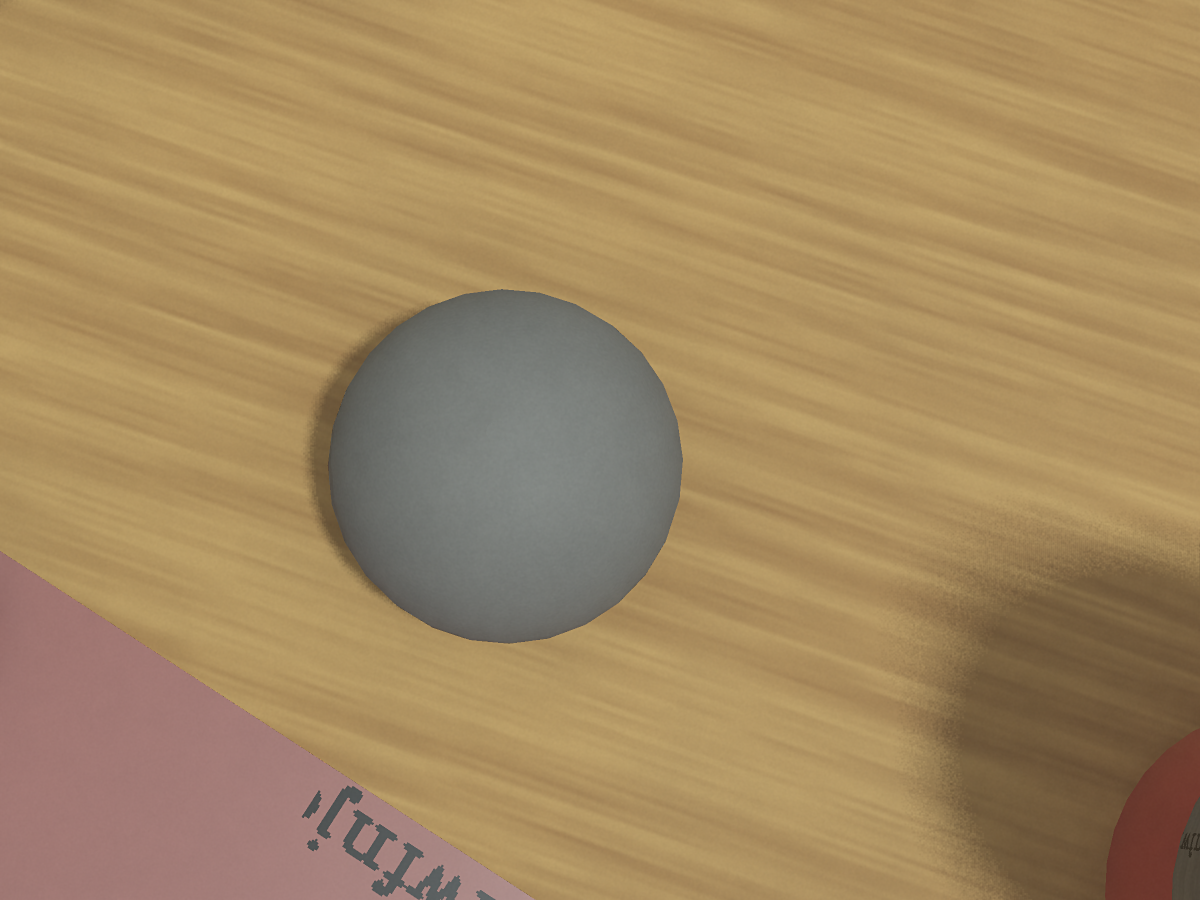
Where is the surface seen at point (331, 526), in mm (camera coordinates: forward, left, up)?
(353, 56, -16)

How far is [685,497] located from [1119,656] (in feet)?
0.311

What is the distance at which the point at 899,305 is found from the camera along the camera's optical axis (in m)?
0.362

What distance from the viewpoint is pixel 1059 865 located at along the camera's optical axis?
340 mm

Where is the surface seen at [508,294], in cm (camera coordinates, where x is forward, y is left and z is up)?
(31.1, 1.7, 2.9)

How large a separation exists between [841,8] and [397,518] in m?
0.162

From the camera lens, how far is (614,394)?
0.977ft

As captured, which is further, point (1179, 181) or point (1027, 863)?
point (1179, 181)

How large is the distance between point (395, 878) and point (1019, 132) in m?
0.206

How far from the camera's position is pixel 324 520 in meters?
0.353

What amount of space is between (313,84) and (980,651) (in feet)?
0.615

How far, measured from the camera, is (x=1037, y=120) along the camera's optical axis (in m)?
0.369

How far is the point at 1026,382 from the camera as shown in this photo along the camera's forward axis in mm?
359

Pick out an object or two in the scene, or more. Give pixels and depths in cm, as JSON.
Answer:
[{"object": "ball", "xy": [505, 466], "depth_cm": 28.8}]

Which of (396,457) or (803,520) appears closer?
(396,457)

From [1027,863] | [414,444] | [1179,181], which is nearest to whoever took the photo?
[414,444]

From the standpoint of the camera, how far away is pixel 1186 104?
370 millimetres

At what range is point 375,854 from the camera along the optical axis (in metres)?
0.340
